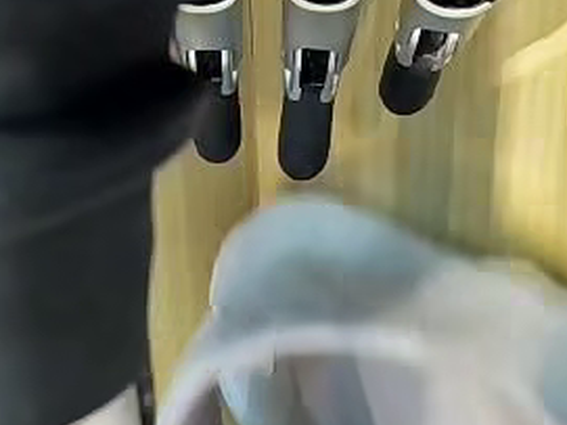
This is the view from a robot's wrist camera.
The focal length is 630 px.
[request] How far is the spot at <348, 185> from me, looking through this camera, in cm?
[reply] About 19.8 cm from the camera.
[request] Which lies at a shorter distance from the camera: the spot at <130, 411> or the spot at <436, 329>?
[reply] The spot at <130, 411> is in front.
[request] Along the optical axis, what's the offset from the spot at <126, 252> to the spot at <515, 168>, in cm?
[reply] The spot at <515, 168> is farther by 7.9 cm.
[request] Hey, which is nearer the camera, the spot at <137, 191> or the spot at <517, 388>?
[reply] The spot at <137, 191> is closest.
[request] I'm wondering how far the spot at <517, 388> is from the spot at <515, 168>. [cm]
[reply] Approximately 4.5 cm.
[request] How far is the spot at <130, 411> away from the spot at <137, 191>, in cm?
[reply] roughly 2.3 cm
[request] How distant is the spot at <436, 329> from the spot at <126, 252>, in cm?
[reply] I'd say 9.3 cm.
